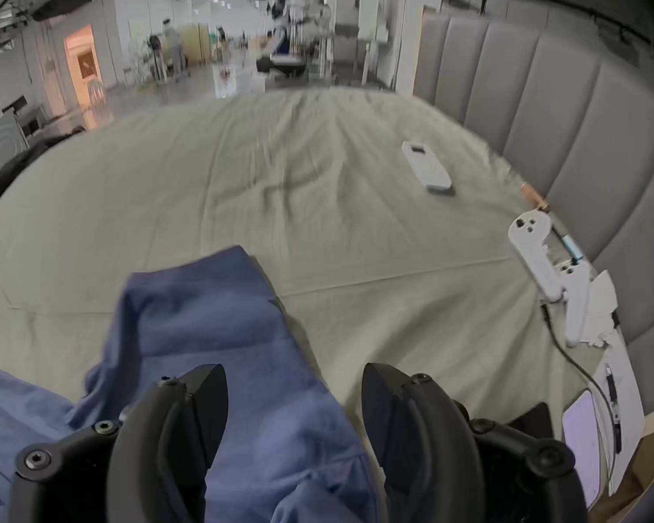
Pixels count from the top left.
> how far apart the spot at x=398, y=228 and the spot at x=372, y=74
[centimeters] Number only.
422.3
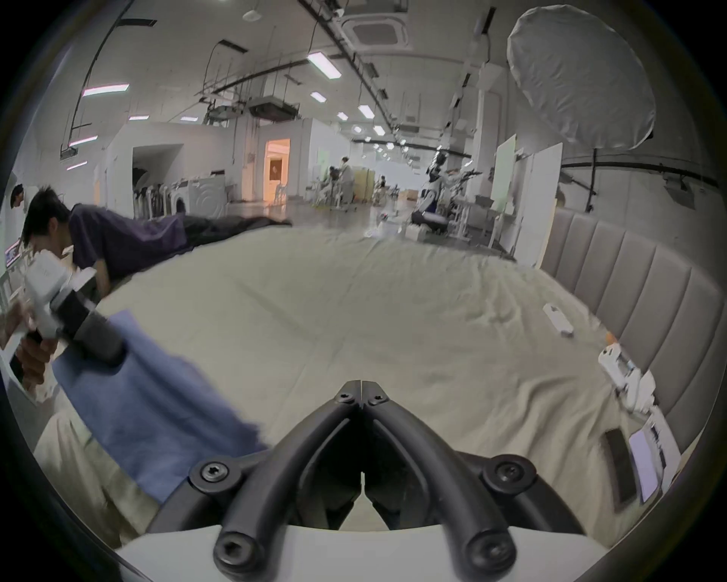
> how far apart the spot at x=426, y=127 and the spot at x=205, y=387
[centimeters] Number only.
848.0
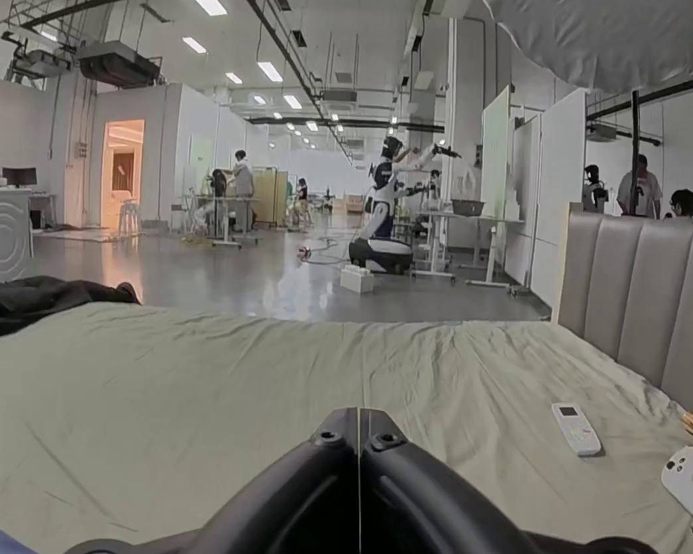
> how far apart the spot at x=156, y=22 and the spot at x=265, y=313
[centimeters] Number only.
684.2
